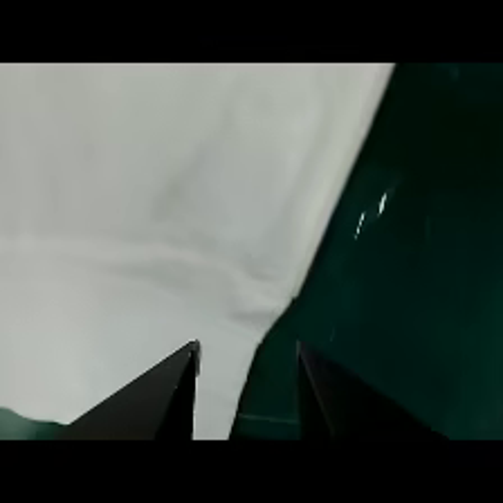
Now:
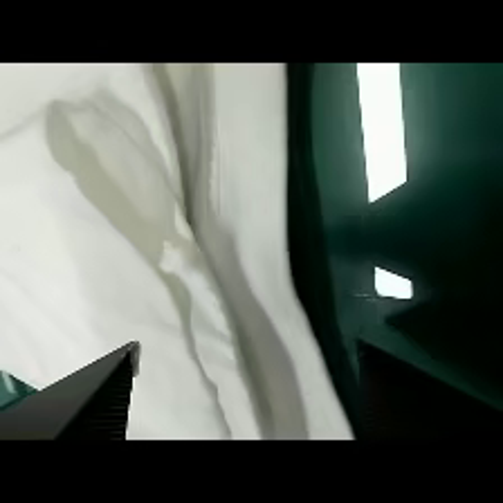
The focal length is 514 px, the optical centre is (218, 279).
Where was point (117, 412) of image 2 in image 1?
on the gripper
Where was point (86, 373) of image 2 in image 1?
on the gripper
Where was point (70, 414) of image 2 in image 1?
on the gripper
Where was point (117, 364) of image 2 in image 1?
on the gripper
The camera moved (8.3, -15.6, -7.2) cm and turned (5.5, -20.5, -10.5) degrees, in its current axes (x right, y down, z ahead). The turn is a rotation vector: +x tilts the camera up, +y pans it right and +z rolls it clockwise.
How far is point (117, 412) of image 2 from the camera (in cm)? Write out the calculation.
Match in image 1: it moves with the camera, so can't triangulate
Estimated depth ≈ 15.3 cm
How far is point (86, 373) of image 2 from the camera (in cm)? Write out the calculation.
Match in image 1: it moves with the camera, so can't triangulate
Estimated depth ≈ 13.9 cm
